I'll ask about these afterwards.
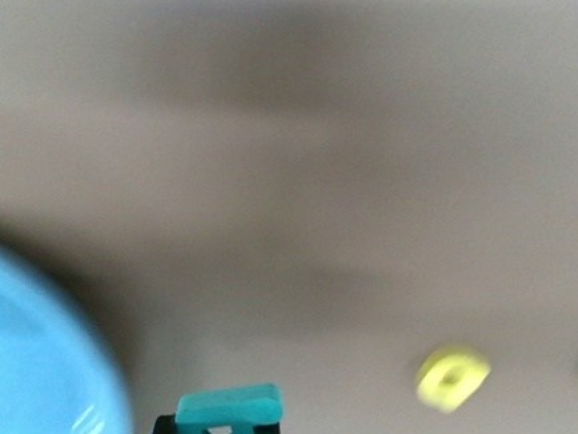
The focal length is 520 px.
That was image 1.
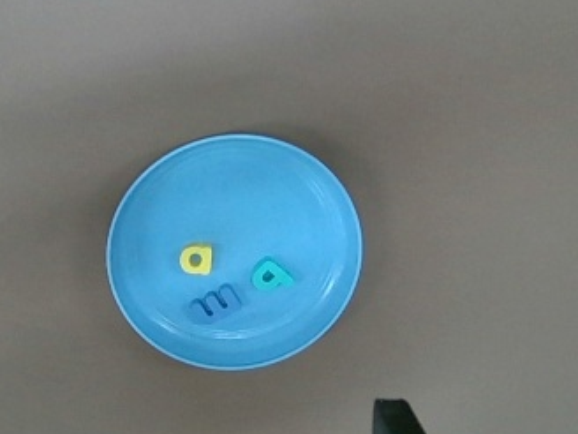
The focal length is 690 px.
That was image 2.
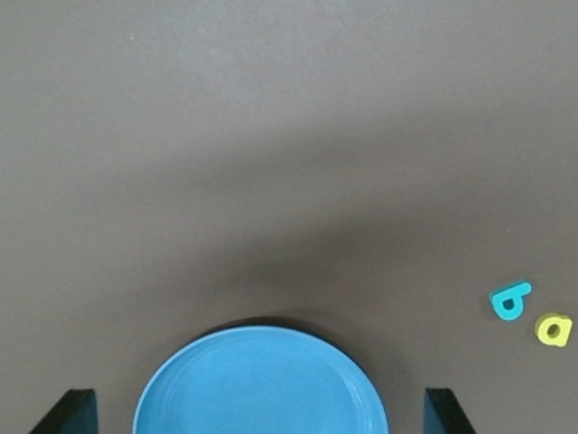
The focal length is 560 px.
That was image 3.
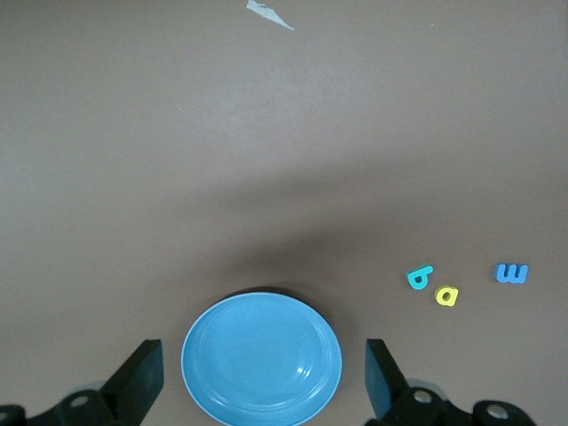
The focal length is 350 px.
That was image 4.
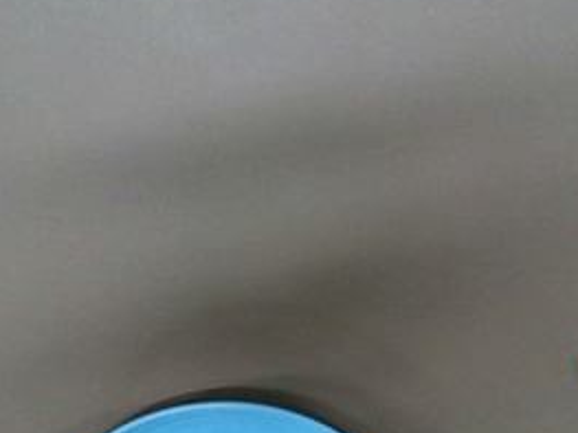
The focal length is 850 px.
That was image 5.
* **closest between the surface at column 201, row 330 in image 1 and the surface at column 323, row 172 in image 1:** the surface at column 323, row 172 in image 1
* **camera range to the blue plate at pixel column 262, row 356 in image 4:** 17.3 inches
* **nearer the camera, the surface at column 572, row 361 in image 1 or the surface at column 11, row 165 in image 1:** the surface at column 11, row 165 in image 1
